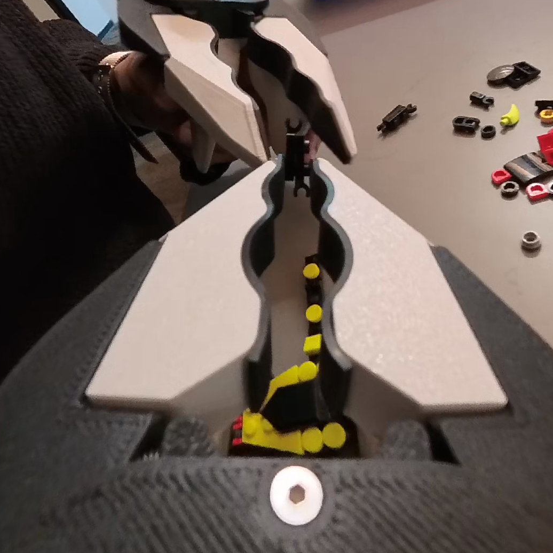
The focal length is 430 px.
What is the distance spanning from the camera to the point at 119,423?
0.221 ft

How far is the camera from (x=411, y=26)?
0.32m

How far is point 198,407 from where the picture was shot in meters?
0.07

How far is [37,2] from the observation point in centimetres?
242.4

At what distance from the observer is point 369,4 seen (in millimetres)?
374

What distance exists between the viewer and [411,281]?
0.279ft

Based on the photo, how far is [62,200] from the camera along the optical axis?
26.1cm

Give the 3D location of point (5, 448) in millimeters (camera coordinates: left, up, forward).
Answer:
(36, -22, 65)

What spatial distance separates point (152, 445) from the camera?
0.219 feet

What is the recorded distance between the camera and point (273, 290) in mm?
235

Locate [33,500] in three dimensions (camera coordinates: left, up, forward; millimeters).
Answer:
(29, -26, 61)
